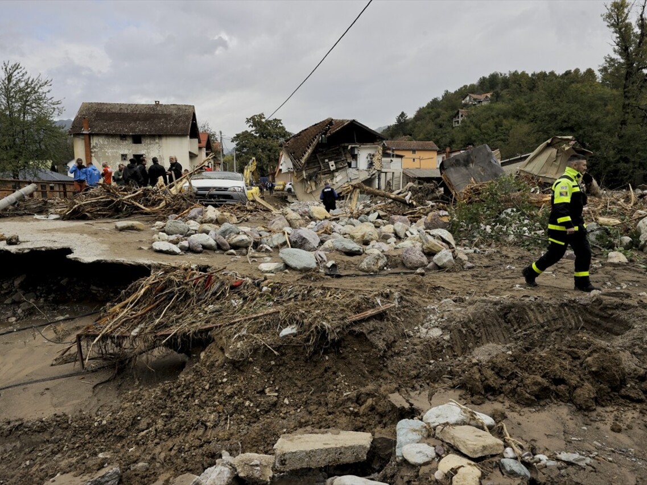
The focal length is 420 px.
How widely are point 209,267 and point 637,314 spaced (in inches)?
181

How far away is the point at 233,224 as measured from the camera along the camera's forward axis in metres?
8.50

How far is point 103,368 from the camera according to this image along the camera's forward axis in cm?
465

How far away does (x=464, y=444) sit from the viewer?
231 centimetres

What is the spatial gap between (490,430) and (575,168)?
11.3 ft

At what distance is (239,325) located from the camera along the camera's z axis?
410 cm

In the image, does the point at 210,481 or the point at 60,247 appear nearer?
the point at 210,481

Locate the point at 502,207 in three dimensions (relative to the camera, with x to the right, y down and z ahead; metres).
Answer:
(3.59, -0.70, 8.32)

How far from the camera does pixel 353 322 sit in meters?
3.90

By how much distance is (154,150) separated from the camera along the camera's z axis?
3104 centimetres

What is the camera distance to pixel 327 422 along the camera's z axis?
3.13 m

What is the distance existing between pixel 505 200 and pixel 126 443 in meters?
7.72

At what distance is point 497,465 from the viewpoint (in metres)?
2.22

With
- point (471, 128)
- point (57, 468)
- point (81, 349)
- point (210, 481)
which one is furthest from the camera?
point (471, 128)

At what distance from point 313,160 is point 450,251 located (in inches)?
889

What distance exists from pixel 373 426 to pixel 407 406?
0.28m

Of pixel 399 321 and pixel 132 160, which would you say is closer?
pixel 399 321

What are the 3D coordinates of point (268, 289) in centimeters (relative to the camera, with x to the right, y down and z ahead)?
(-61, 52, 472)

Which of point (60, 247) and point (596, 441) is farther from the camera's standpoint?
point (60, 247)

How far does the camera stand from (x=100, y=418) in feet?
12.6

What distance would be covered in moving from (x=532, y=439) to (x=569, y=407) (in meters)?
0.51

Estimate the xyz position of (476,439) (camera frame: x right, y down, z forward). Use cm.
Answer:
(86, 111, 234)

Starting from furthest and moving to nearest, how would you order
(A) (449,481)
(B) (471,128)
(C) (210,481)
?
1. (B) (471,128)
2. (C) (210,481)
3. (A) (449,481)
